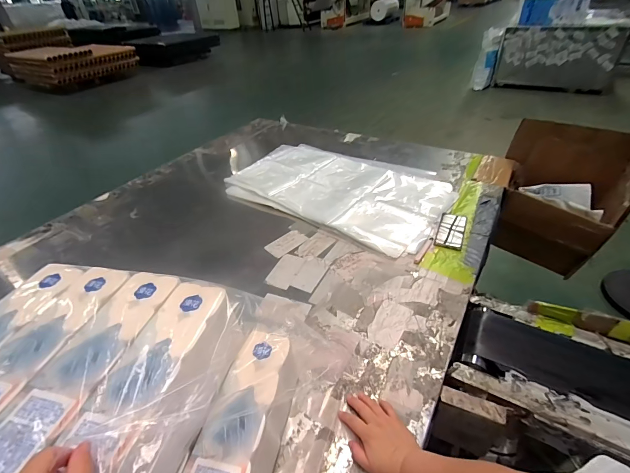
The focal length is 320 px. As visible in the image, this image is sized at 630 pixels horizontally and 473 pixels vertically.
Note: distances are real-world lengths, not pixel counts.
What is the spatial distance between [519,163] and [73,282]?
4.765ft

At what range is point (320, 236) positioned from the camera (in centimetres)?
99.9

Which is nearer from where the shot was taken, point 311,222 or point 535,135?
point 311,222

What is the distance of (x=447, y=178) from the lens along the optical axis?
1.20 m

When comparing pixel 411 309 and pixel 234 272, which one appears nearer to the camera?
pixel 411 309

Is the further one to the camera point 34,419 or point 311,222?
point 311,222

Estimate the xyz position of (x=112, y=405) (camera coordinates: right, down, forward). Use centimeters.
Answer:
(-24.2, 20.2, 38.0)

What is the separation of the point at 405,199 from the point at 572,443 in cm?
73.4

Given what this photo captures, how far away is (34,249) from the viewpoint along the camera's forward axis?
1032mm

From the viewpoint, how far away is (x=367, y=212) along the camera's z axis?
105.4 cm

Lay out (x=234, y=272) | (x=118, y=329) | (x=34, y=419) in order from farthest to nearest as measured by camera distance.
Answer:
(x=234, y=272) > (x=118, y=329) > (x=34, y=419)

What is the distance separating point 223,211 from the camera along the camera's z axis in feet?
3.77

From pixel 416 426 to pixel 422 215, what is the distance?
0.62 meters

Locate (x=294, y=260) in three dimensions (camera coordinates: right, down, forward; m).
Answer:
(-0.059, 0.070, 0.920)

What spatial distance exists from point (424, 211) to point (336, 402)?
69.7cm

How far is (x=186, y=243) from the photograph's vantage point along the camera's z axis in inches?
40.55

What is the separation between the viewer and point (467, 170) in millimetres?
1222

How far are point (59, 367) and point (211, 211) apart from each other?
77.9 centimetres

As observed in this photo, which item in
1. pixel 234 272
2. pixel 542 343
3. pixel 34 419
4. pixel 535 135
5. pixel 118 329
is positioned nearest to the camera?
pixel 34 419

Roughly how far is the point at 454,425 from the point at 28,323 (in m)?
0.79

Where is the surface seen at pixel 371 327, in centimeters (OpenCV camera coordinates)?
(13.0, 21.2, 74.0)

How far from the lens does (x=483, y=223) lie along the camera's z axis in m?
1.00

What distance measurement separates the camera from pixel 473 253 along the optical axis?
0.90 metres
